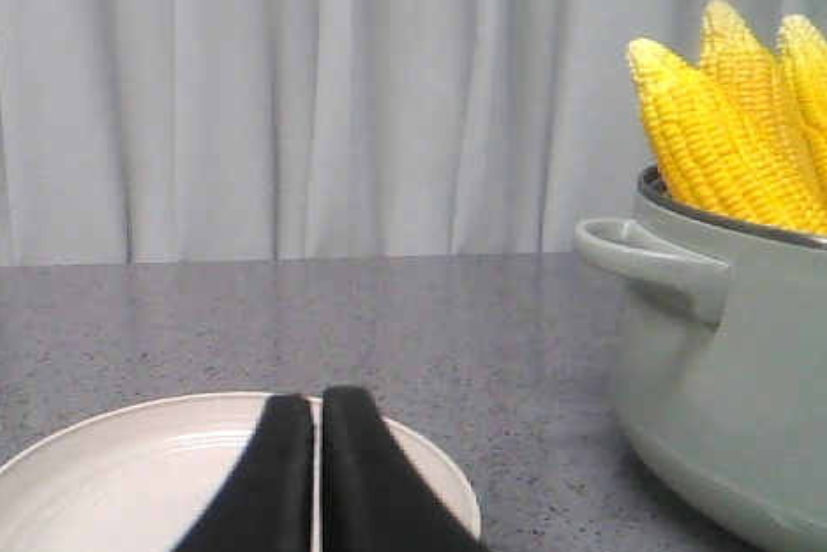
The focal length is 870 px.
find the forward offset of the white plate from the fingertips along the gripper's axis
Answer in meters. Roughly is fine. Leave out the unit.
0.19
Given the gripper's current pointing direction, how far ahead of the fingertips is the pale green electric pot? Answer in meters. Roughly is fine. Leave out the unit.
0.17
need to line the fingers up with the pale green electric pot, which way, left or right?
right
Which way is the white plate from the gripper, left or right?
left
